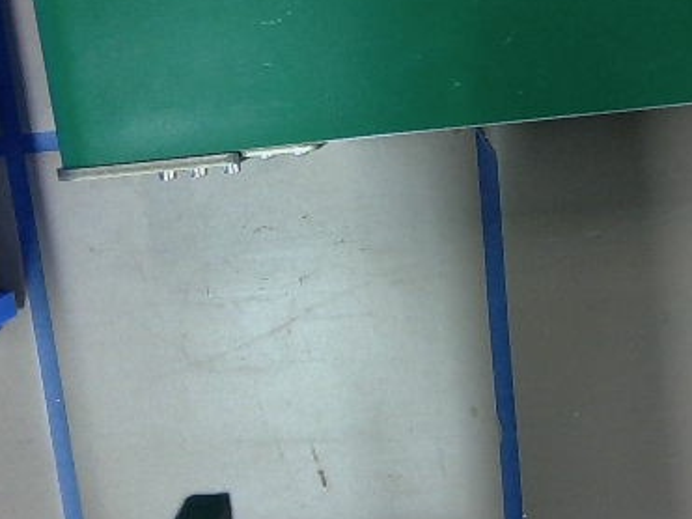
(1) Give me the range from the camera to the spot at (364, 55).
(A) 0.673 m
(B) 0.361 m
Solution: (B)
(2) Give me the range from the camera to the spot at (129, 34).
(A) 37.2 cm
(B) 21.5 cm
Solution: (A)
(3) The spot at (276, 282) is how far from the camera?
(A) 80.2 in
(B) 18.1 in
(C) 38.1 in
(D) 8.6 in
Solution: (B)
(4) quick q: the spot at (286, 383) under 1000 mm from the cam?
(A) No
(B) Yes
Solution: (B)
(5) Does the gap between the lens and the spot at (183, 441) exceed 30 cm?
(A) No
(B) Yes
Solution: (B)
